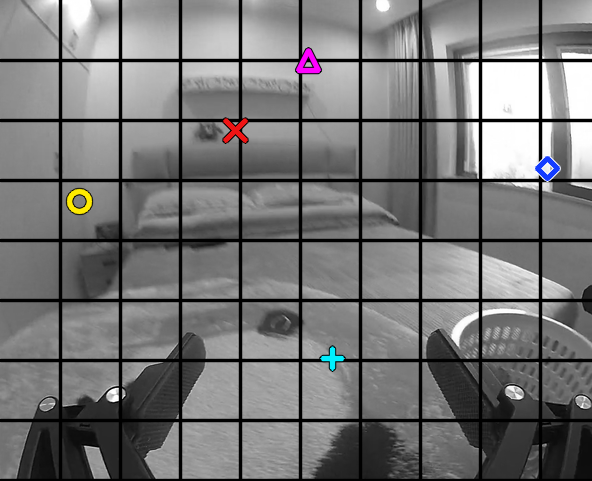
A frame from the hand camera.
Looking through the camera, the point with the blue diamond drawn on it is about 1.33 metres away.
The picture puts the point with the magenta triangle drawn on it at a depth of 2.29 metres.
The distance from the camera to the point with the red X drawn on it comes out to 2.23 metres.
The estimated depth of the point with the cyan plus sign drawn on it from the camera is 0.26 metres.
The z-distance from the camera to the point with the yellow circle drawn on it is 1.77 metres.
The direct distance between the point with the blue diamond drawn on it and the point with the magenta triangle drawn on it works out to 2.22 metres.
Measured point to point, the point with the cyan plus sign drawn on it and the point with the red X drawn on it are 2.29 metres apart.
